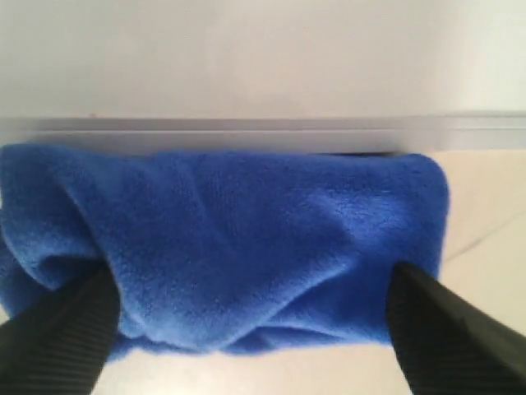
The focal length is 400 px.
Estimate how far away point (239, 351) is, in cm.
16.5
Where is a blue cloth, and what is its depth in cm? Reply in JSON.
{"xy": [238, 253], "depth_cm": 13.5}
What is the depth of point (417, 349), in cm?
10.2
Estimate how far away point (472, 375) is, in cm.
7.9
